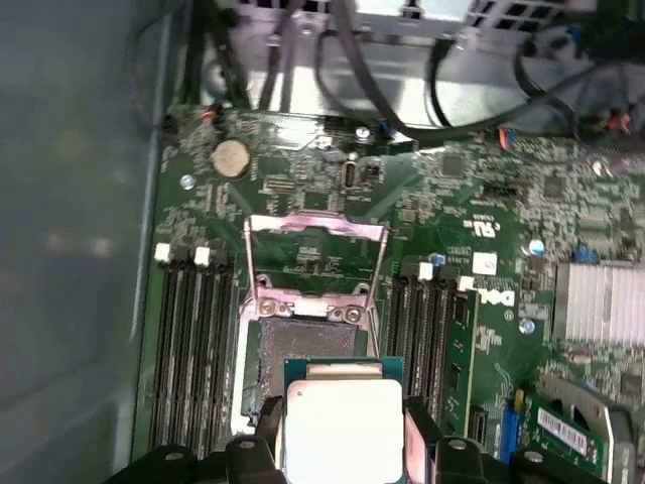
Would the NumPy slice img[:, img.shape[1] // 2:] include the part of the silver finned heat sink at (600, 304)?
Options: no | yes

yes

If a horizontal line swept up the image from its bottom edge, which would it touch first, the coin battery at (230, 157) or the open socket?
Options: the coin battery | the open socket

the open socket

